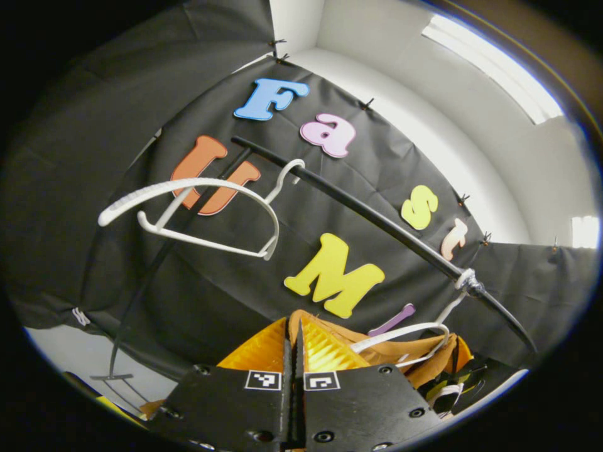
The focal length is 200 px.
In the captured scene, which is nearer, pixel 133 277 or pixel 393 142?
pixel 133 277

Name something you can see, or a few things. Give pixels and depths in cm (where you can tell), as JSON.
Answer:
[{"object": "brown clothes", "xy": [391, 355]}, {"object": "black rail", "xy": [373, 219], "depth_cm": 22.8}, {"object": "empty white hanger", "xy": [197, 214]}]

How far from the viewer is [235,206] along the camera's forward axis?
65.3cm

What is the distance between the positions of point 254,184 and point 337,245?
37.5cm

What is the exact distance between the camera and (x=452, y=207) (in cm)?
78.2

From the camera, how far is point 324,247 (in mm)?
679

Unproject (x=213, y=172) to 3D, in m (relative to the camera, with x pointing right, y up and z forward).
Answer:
(-0.317, 0.222, 0.653)

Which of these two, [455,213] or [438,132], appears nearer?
[455,213]

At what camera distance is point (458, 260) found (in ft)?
2.501

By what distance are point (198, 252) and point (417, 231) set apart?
2.807 feet

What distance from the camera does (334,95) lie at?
29.58 inches

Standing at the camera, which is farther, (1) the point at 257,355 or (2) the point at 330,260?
(2) the point at 330,260

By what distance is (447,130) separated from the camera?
48.71 inches

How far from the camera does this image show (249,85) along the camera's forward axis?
25.26 inches

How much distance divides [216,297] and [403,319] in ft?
2.649

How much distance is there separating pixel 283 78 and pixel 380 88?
0.976m

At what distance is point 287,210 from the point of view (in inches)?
26.73

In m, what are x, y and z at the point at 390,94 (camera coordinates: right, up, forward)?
(0.719, 1.193, 1.159)
